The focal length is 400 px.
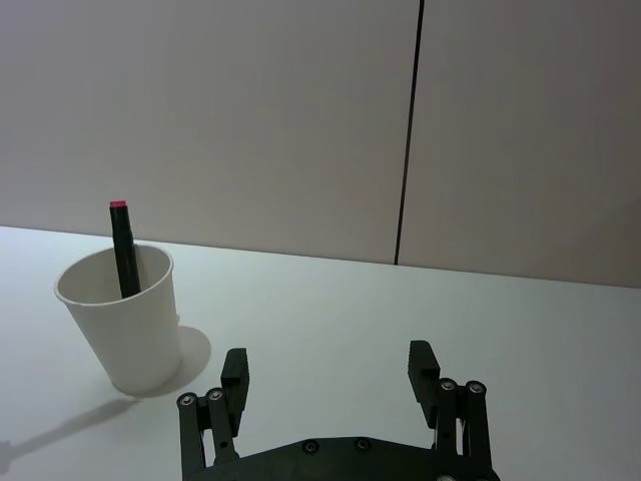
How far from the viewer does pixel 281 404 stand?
1.148 ft

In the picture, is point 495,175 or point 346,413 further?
point 495,175

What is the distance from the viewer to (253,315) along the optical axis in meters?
0.449

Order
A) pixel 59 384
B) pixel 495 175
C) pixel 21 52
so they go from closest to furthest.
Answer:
pixel 59 384 → pixel 495 175 → pixel 21 52

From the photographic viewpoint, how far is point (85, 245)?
591mm

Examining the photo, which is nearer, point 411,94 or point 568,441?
point 568,441

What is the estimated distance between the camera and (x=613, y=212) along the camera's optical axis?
1.404ft

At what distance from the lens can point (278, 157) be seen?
48.9cm

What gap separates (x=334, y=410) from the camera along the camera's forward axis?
1.131ft

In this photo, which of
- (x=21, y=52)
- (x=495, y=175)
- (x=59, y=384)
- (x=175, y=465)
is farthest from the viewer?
(x=21, y=52)

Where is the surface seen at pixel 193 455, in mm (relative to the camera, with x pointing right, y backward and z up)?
(-40, -127, -70)

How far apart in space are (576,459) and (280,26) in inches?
18.69

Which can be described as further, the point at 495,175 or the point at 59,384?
the point at 495,175

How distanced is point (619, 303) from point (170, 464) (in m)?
0.495

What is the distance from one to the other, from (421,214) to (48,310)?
1.505 ft

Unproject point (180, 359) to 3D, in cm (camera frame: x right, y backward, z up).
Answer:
(-13.4, -38.5, -11.6)

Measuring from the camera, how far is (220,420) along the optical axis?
141mm

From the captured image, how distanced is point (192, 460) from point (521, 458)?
0.943 feet

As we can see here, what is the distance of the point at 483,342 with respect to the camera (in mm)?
408

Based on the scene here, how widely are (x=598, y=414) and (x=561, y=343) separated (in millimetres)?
81

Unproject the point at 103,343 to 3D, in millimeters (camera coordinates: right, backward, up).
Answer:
(-170, -310, -81)

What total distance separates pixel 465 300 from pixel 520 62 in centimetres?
25.8

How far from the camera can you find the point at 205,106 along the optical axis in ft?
1.558
